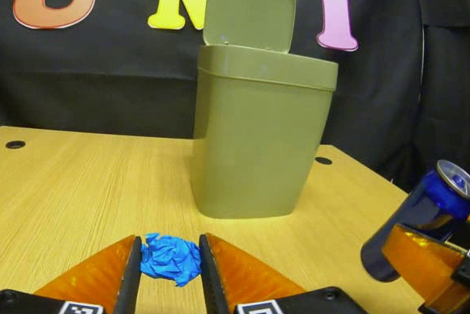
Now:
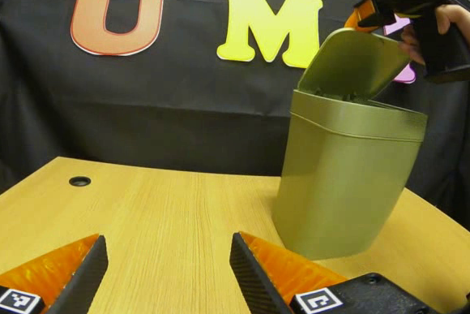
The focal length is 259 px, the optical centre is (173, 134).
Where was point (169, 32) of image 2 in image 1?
[104, 5]
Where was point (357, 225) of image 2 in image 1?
[266, 178]
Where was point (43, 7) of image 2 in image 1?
out of view
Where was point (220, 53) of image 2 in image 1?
[151, 23]
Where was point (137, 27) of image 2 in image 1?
[73, 1]
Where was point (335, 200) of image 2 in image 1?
[231, 148]
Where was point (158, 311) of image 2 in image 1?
[53, 251]
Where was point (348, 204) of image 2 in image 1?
[247, 153]
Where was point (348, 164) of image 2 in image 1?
[239, 109]
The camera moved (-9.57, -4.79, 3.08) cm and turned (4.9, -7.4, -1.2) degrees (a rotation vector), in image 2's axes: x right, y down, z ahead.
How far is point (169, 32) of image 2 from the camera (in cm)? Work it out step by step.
Same point in image 1: (104, 5)
Lens distortion: too large to triangulate
Depth ~ 65.2 cm
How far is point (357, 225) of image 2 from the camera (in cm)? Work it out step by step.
Same point in image 1: (266, 178)
Lens distortion: too large to triangulate
Depth ~ 28.4 cm
